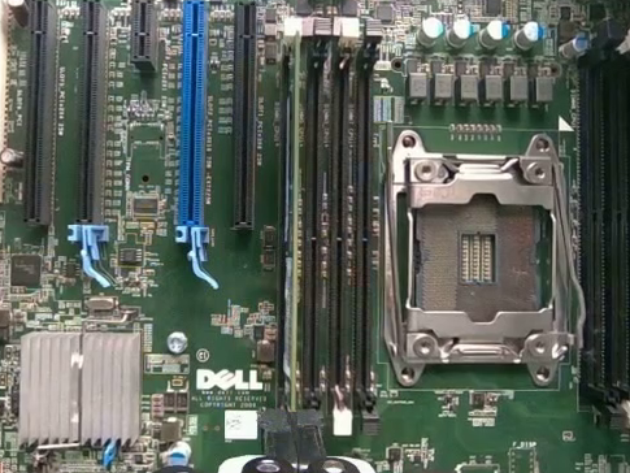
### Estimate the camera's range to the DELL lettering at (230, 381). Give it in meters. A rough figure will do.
0.21 m

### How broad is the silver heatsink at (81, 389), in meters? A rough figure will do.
0.05 m

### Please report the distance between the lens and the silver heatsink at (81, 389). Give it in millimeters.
199 mm

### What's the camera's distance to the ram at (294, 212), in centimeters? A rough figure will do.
18 cm

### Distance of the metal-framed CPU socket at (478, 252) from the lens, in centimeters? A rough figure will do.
21 cm

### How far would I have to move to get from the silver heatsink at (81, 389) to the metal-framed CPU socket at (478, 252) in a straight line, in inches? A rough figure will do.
7 in

